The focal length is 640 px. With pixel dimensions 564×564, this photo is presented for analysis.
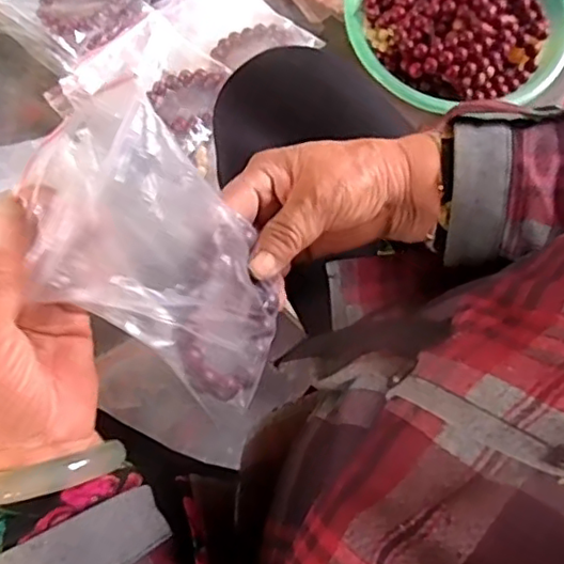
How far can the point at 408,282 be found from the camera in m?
0.440

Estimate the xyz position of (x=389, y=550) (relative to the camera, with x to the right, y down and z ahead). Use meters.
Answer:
(0.034, 0.087, 0.205)

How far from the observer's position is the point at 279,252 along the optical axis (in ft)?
1.110

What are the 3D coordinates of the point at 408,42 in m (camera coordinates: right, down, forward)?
(0.128, -0.244, 0.699)

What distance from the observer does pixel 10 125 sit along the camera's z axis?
2.357 feet

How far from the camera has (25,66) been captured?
74.2 centimetres

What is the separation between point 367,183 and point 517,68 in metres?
0.459

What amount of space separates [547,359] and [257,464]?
0.631 feet

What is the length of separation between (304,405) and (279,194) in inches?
4.67

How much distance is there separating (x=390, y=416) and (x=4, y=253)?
16.3 cm

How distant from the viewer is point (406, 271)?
44.2 centimetres

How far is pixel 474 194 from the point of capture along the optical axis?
36.0 centimetres

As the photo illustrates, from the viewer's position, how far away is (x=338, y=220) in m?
0.350

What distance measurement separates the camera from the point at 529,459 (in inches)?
7.66

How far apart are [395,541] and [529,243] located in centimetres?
21.9

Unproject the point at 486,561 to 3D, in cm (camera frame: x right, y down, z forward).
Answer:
(5.9, 8.1, 18.4)

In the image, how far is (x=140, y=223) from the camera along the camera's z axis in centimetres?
28.9
